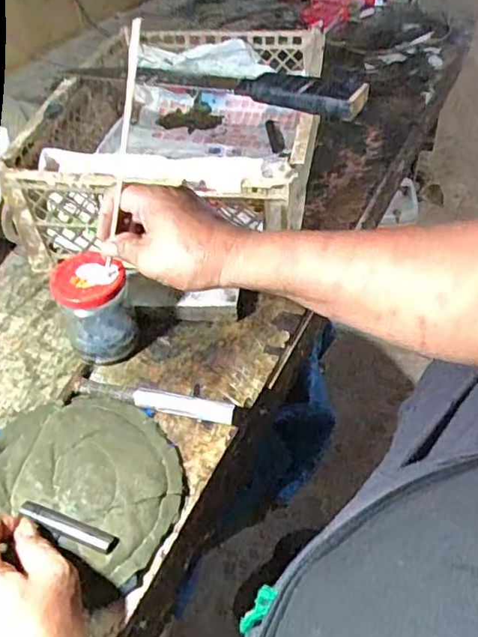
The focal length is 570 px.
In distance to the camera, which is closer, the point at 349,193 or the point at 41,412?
the point at 41,412

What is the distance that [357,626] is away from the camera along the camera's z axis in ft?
0.87

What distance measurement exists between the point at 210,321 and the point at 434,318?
261 mm

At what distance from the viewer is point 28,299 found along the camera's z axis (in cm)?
61.9

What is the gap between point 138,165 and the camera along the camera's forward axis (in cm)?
58.5

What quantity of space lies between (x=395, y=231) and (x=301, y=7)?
94.7 cm

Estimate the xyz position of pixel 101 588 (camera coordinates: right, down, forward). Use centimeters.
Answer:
(-9.7, 19.0, 40.5)

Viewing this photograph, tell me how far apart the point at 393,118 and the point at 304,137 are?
378 mm

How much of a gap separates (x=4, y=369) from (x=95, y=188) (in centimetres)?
19.6

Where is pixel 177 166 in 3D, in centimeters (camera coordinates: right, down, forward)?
(-6.2, -15.4, 56.9)

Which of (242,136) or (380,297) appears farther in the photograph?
(242,136)

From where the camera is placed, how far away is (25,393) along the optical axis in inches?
20.84

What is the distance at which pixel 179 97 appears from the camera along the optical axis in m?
0.87

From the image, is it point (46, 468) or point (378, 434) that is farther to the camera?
point (378, 434)

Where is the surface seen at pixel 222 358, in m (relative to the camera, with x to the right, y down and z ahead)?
(-0.016, 0.039, 0.553)

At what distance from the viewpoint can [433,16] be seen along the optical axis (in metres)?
1.14

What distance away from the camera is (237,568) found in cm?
93.5

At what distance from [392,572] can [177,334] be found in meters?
0.35

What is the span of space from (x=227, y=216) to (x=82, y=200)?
0.495 feet

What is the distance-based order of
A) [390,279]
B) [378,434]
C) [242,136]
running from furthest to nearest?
[378,434] → [242,136] → [390,279]

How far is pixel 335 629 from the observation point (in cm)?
27.3

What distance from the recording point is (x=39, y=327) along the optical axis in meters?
0.59

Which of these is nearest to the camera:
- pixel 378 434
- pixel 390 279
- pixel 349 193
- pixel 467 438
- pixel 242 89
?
pixel 390 279
